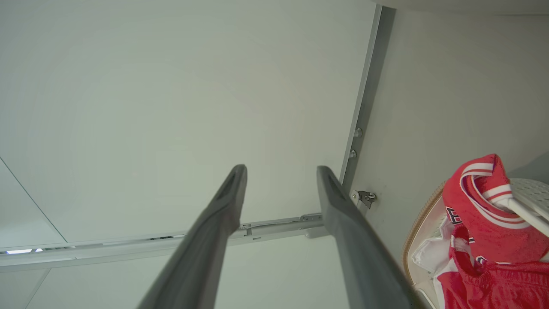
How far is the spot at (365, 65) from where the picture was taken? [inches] About 25.9 inches from the camera.
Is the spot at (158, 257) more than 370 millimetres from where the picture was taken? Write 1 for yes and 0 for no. 1
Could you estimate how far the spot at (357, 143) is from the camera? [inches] 34.6 inches from the camera.
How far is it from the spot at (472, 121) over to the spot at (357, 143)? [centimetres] 46.0 centimetres
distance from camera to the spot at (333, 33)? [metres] 0.596 metres or so.
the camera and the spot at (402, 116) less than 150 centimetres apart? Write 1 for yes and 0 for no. 1
